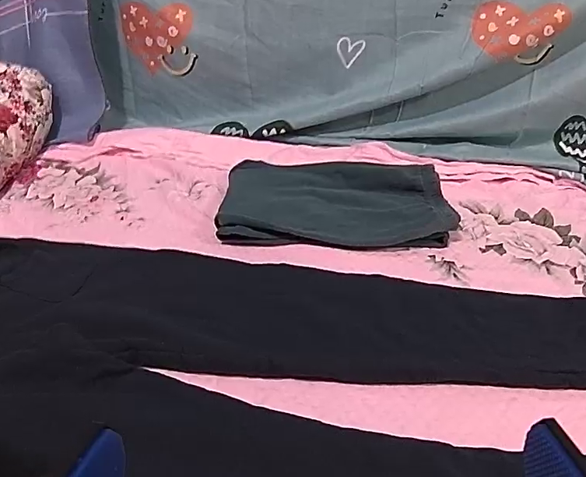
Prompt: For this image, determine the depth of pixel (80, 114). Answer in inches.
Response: 31.0 in

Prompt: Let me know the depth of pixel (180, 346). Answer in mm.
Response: 341 mm

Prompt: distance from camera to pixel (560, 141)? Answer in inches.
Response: 26.7 in

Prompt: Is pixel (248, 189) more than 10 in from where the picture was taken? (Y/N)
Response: Y

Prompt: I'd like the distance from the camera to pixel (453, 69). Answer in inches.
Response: 25.9 in

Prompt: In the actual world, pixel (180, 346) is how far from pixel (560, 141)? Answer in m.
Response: 0.659 m

